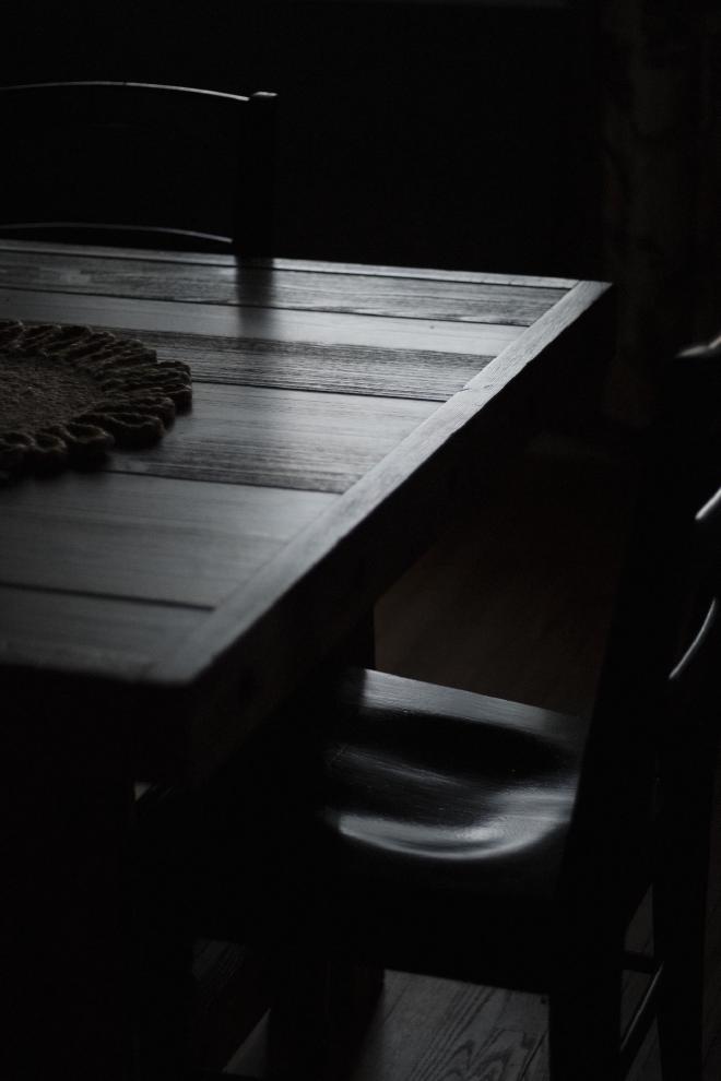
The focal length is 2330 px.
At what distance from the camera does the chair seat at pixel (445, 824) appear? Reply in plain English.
About 2.83 m.

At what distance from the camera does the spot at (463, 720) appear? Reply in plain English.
About 3.07 m.

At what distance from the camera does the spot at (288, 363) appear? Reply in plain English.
About 3.15 m.

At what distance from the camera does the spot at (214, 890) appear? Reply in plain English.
About 2.74 m.

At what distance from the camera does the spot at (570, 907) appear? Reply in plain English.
About 2.56 m.

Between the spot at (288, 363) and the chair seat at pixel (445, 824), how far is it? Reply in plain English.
Somewhere around 0.70 m.

